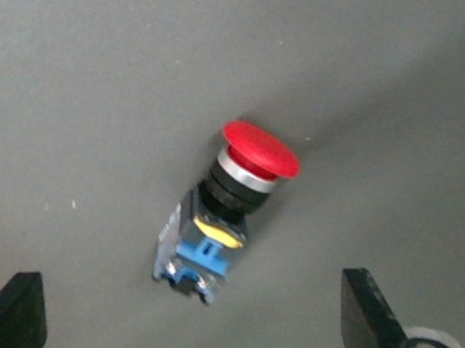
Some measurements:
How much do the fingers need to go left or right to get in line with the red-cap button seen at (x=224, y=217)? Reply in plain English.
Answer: Something like 0.9 cm right.
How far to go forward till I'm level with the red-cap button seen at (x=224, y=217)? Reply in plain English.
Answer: Roughly 7.3 cm.
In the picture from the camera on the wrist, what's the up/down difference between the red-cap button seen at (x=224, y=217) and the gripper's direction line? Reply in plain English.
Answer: Approximately 0.6 cm up.
